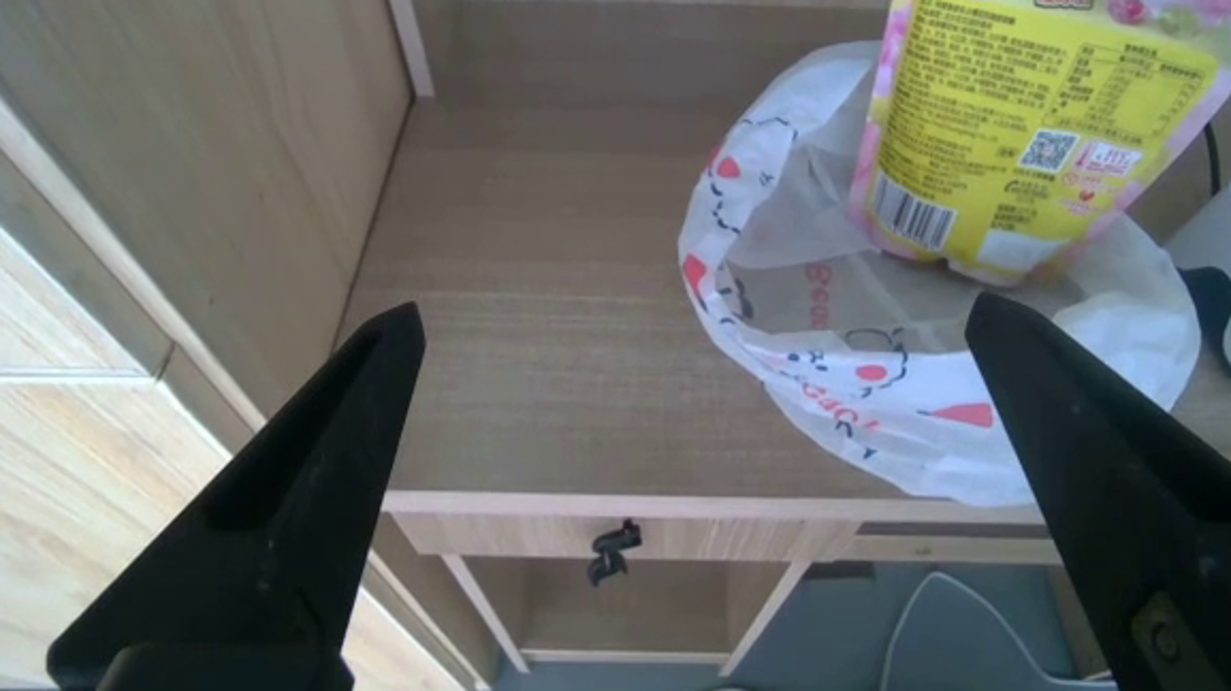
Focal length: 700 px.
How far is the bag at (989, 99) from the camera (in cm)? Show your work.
Real span ~ 16.3 cm
Edge pixels: (878, 76), (1189, 142)
Span in pixels = sqrt((1189 - 878)**2 + (142 - 76)**2) = 318 px
Distance from the camera = focal length * real span / span in pixels = 700 * 16.3 / 318 = 35.9 cm
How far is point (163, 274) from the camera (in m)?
0.27
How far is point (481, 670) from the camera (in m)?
0.89
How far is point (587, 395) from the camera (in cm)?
40.6
